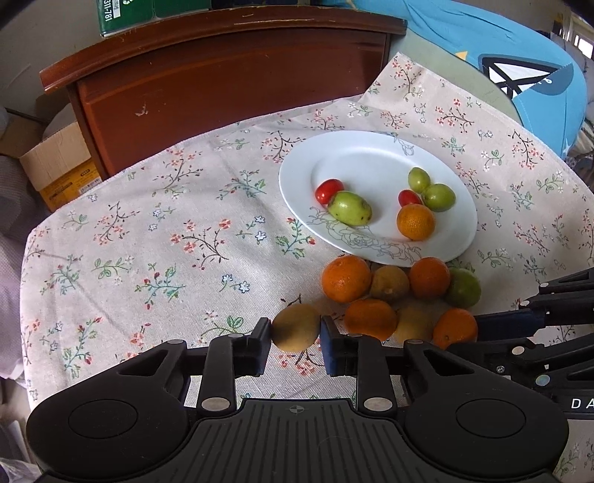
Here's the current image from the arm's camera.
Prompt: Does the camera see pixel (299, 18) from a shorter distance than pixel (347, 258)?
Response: no

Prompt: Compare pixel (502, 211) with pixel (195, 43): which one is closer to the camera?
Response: pixel (195, 43)

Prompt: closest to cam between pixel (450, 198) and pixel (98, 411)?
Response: pixel (98, 411)

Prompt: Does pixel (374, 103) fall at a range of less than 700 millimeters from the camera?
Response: yes

